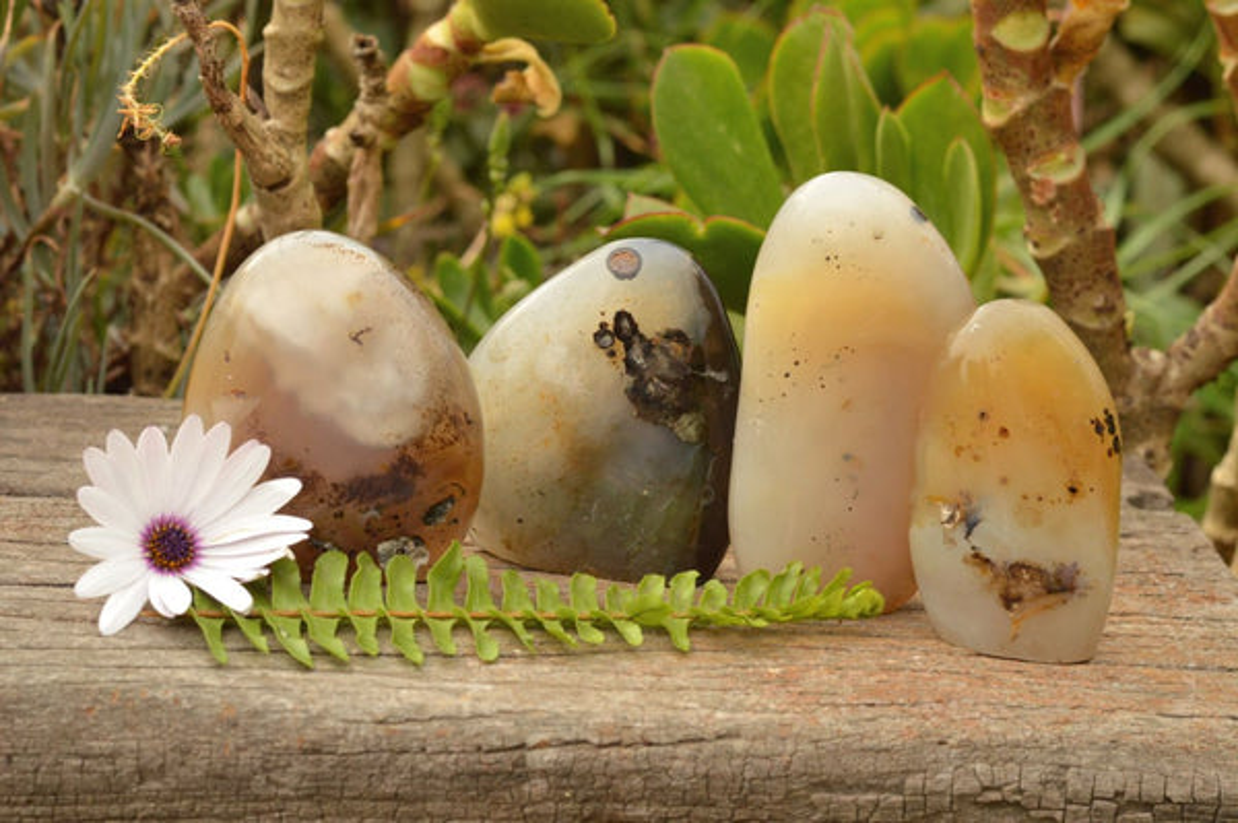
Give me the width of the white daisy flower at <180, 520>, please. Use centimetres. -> 5.5 centimetres
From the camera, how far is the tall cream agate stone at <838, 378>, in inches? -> 21.5 inches
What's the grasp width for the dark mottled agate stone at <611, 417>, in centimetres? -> 6.6 centimetres
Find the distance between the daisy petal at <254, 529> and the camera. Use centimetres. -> 52.5 centimetres
